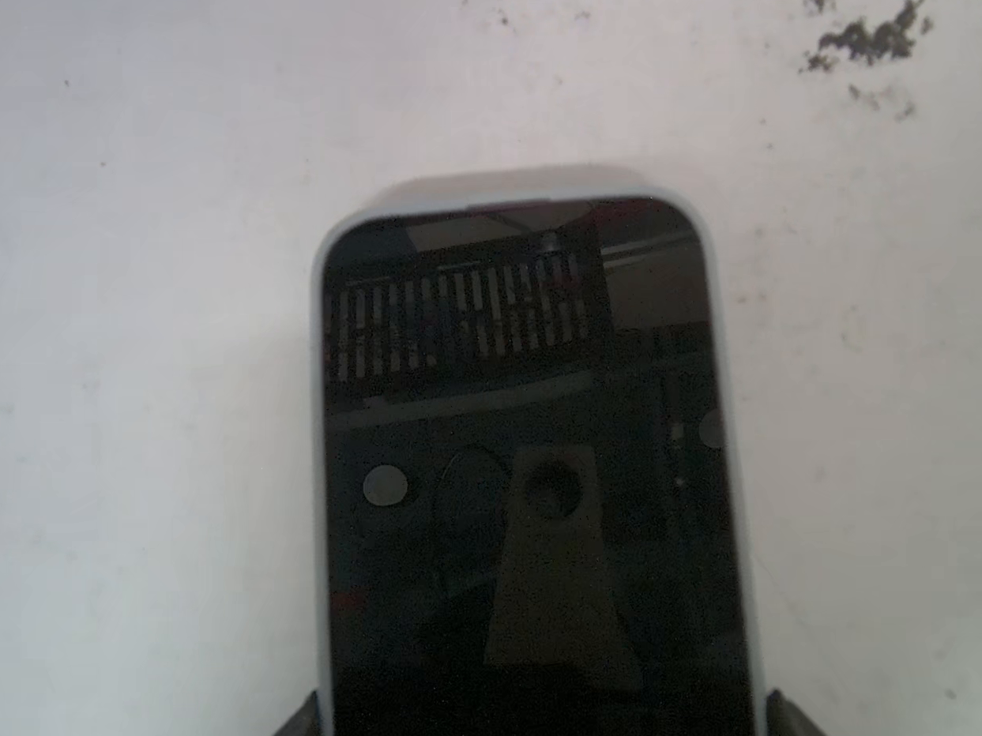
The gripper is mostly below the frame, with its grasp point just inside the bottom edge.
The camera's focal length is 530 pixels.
In 3D, how far are the fingertips from the phone @ (607, 695) in centimetres? Return JSON.
Answer:
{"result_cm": 1.7}
